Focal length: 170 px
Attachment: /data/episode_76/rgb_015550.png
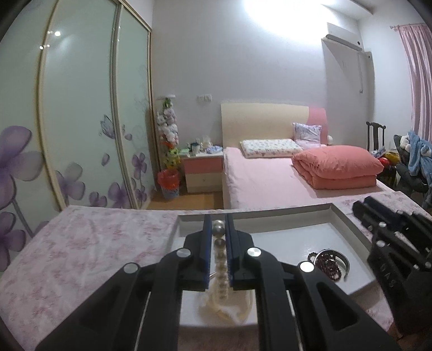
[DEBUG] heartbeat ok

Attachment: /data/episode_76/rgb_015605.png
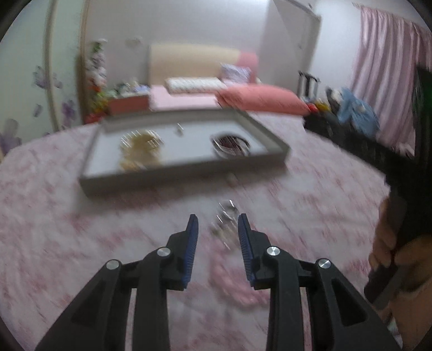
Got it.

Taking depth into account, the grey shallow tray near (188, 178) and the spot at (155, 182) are 0.04 m apart.
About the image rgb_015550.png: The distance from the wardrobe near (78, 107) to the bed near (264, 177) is 1.43 m.
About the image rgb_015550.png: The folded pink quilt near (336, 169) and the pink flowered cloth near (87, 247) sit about 1.30 m from each other.
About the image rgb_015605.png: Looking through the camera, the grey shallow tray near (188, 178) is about 0.23 m away.
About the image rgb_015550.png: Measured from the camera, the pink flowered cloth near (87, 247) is 0.25 m away.
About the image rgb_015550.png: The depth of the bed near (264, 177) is 1.30 m.
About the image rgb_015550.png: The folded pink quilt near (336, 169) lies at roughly 0.95 m from the camera.
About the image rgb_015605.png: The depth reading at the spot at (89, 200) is 0.18 m.
